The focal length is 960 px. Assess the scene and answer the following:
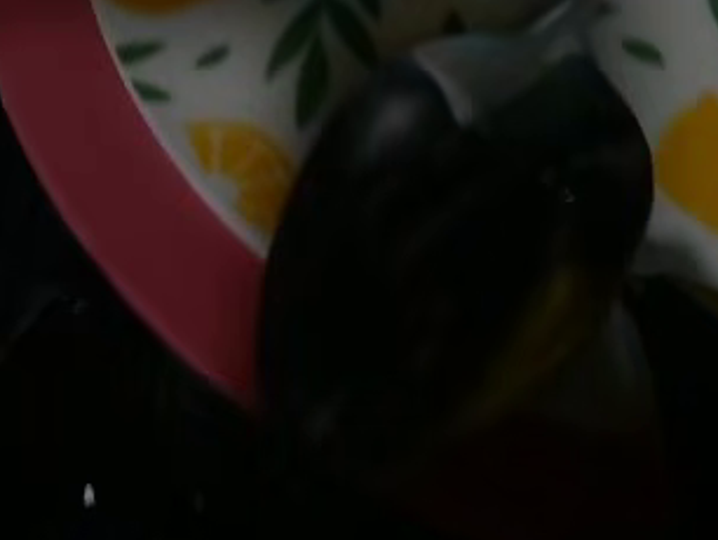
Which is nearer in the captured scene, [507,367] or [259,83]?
[507,367]

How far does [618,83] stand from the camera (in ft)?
0.42

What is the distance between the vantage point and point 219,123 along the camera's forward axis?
4.94 inches

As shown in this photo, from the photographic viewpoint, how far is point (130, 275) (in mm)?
120

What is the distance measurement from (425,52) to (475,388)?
1.47 inches

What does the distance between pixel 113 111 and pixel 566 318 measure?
0.07m

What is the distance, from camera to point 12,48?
0.418 ft

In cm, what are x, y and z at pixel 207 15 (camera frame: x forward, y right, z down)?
(12.9, -2.1, -3.5)

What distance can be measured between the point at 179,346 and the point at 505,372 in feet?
0.13

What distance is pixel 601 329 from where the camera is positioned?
0.11 meters

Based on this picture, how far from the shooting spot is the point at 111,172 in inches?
4.86

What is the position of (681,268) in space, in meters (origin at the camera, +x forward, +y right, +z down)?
(0.123, 0.039, 0.000)

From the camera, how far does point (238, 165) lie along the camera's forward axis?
12.4 centimetres

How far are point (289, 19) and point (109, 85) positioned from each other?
0.03m

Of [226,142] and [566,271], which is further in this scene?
[226,142]

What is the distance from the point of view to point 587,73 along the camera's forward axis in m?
0.10

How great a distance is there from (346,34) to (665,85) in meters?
0.04

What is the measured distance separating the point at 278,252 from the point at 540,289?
0.101ft

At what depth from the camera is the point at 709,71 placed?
5.02 inches

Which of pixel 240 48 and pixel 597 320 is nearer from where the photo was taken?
pixel 597 320

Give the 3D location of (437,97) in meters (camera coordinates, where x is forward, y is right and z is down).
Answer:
(0.105, 0.009, -0.019)
